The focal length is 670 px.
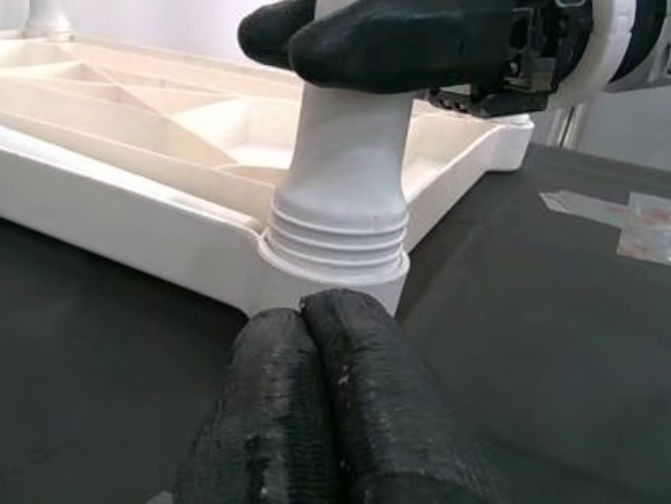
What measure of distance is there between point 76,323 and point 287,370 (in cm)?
19.9

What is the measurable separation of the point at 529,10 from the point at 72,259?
0.701 ft

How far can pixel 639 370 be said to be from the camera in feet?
0.977

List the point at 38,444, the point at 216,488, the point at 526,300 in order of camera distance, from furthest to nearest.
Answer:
the point at 526,300, the point at 38,444, the point at 216,488

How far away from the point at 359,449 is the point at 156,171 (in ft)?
0.861

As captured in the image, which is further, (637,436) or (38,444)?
(637,436)

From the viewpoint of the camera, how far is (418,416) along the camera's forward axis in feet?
0.218

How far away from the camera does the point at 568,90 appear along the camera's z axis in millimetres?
251

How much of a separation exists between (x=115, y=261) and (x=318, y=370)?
0.243m

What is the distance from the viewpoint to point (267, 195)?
273 millimetres

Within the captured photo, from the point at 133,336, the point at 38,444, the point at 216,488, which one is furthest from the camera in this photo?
the point at 133,336

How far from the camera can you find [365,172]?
0.740ft

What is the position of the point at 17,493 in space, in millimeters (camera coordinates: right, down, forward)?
(-84, 64, 167)

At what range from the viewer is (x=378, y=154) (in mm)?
225

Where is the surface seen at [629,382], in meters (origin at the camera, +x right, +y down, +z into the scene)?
(0.121, 0.054, 0.287)

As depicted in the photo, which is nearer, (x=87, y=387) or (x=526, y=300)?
(x=87, y=387)

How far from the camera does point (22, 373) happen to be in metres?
0.217

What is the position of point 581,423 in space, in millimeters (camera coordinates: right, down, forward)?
(89, 63, 251)

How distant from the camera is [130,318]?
25.8cm

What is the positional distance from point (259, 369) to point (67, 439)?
0.143 metres

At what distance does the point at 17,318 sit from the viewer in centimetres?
24.6

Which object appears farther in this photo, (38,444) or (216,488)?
(38,444)

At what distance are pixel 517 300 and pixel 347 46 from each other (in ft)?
0.646
